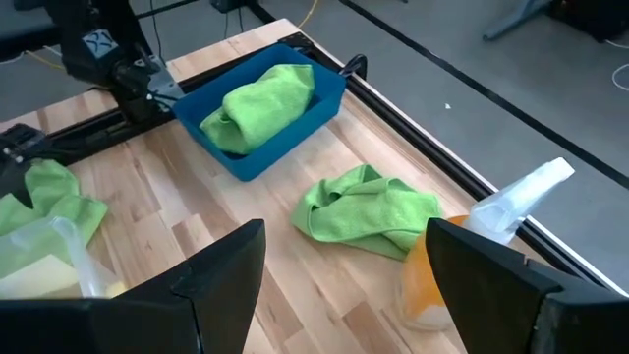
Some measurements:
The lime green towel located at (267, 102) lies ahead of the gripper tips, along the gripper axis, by 0.426 m.
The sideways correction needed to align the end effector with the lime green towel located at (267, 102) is 0.096 m to the left.
